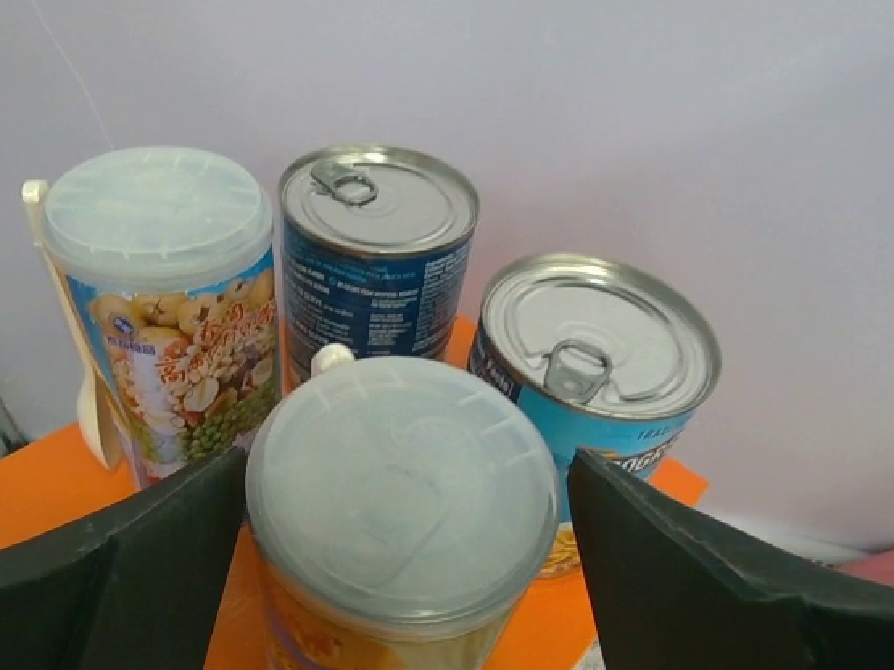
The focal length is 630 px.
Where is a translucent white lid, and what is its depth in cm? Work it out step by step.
Location: (403, 480)
Edge pixels: (284, 402), (526, 584)
Apparent size = sqrt((526 - 284)^2 + (584 - 402)^2) = 303 px
Actual size: about 6.3 cm
Distance = focal length * actual size / apparent size = 630 * 6.3 / 303 = 13.1 cm
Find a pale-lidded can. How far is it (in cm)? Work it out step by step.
Location: (157, 231)
Edge pixels: (86, 334), (273, 262)
Apparent size = sqrt((273 - 86)^2 + (334 - 262)^2) = 200 px
Actual size: about 6.0 cm
Distance = focal length * actual size / apparent size = 630 * 6.0 / 200 = 18.9 cm
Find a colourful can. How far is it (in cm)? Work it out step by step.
Location: (600, 351)
Edge pixels: (478, 328), (654, 469)
Apparent size = sqrt((654 - 478)^2 + (469 - 328)^2) = 226 px
Actual size: about 7.9 cm
Distance = focal length * actual size / apparent size = 630 * 7.9 / 226 = 22.0 cm
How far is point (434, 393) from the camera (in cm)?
14.4
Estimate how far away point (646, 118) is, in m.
0.35
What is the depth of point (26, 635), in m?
0.07
